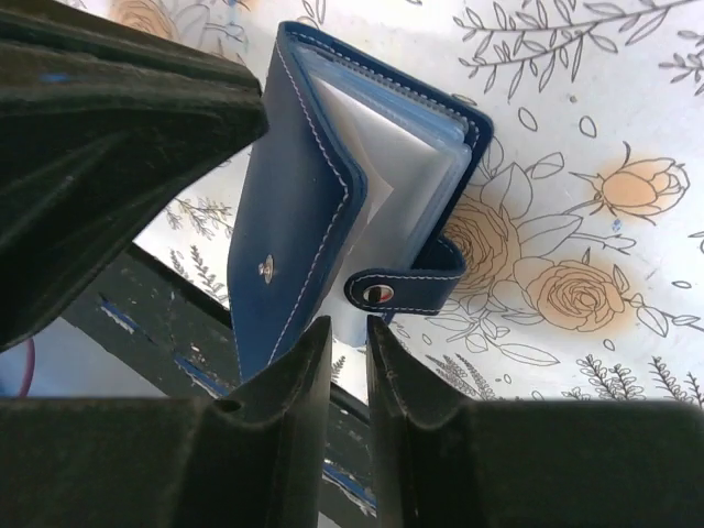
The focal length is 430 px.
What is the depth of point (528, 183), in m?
0.128
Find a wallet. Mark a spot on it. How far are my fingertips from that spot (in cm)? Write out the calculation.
Where the fingertips would meet: at (348, 325), depth: about 14.9 cm
Wallet: at (341, 226), depth: about 9.6 cm
Forward = object depth - fingertip depth = 9.6 - 14.9 = -5.3 cm
Right of the fingertips: about -0.1 cm
Down from the fingertips: about -2.9 cm
Straight-line distance = sqrt(forward^2 + right^2 + down^2) = sqrt((-5.3)^2 + (-0.1)^2 + (-2.9)^2) = 6.0 cm
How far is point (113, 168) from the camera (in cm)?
8.7
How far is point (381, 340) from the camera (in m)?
0.115
